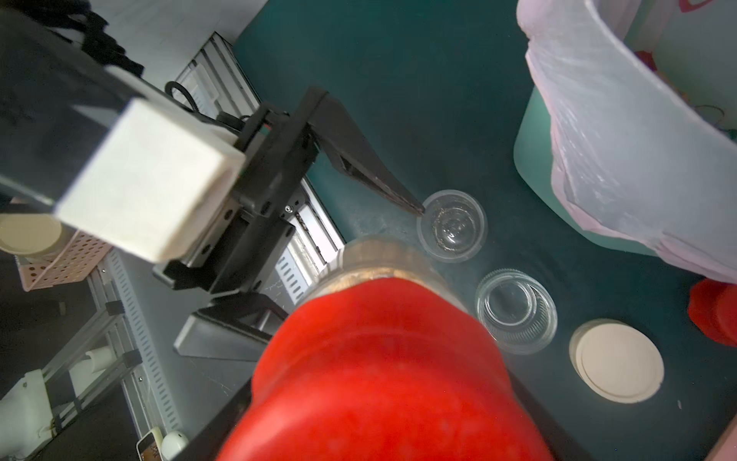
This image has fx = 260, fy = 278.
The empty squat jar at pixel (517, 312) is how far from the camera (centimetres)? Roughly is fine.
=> 34 cm
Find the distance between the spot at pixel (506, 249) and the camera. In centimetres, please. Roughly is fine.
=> 35 cm
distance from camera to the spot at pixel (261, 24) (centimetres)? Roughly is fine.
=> 51 cm
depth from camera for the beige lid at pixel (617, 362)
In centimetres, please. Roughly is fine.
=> 29 cm
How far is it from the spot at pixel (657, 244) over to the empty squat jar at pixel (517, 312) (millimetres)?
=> 224 mm
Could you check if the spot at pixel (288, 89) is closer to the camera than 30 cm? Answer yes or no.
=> no
